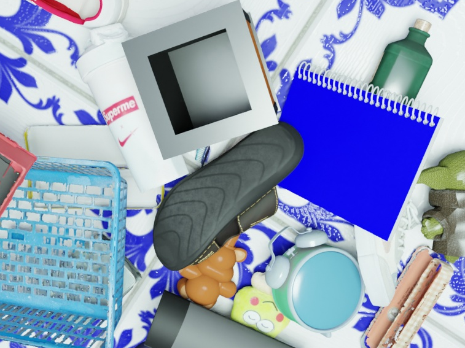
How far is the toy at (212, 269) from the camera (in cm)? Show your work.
Opposite edges: (179, 294), (246, 252)
True size parallel to the image plane ≈ 11.8 cm
Size in pixels = sqrt((246 - 179)^2 + (294 - 252)^2) = 79 px
Focal length ≈ 560 px
Distance from the camera = focal length * true size / size in pixels = 560 * 11.8 / 79 = 83.6 cm
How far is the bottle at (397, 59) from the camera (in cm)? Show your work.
Opposite edges: (424, 19), (392, 92)
True size parallel to the image plane ≈ 10.4 cm
Size in pixels = sqrt((424 - 392)^2 + (92 - 19)^2) = 80 px
Distance from the camera = focal length * true size / size in pixels = 560 * 10.4 / 80 = 72.8 cm
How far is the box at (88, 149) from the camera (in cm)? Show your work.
Opposite edges: (28, 127), (159, 203)
True size parallel to the image plane ≈ 22.3 cm
Size in pixels = sqrt((159 - 28)^2 + (203 - 127)^2) = 151 px
Distance from the camera = focal length * true size / size in pixels = 560 * 22.3 / 151 = 82.7 cm
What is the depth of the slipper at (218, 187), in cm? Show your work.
Opposite edges: (154, 246), (303, 145)
True size parallel to the image plane ≈ 25.4 cm
Size in pixels = sqrt((303 - 154)^2 + (246 - 145)^2) = 180 px
Distance from the camera = focal length * true size / size in pixels = 560 * 25.4 / 180 = 79.0 cm
